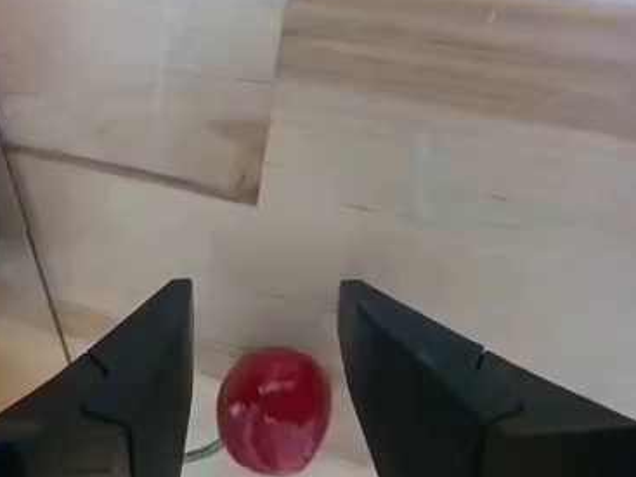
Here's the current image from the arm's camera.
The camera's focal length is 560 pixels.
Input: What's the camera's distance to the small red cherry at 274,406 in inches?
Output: About 4.2 inches
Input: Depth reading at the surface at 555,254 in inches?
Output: About 4.1 inches
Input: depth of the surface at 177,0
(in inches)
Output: About 3.7 inches
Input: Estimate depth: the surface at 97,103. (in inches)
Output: About 4.1 inches
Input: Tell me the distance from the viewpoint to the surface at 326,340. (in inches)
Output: About 4.7 inches
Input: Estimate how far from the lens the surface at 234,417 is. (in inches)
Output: About 4.3 inches
